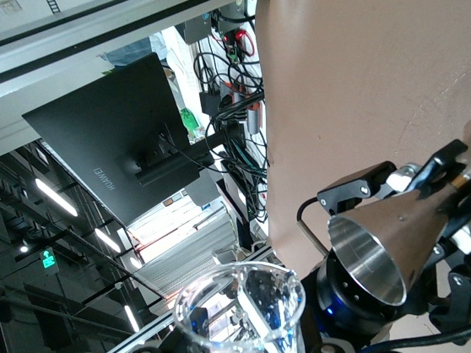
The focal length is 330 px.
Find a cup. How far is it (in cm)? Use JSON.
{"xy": [237, 313], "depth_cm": 15.8}
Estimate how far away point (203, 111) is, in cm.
99.5
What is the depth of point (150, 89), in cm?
80.9
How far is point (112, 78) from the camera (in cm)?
72.9
